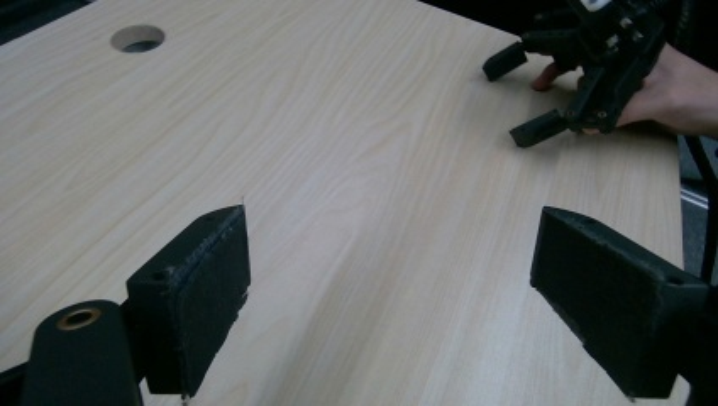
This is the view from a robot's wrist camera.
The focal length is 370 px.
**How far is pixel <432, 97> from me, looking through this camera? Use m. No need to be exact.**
Approximately 0.35 m.

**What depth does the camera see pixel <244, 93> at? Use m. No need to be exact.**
Approximately 0.33 m.

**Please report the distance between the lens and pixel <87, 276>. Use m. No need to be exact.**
Approximately 0.22 m.

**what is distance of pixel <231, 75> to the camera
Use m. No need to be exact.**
Approximately 0.34 m.

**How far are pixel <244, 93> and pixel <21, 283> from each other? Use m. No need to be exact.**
Approximately 0.21 m.

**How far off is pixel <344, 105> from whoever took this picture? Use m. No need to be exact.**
Approximately 0.33 m.

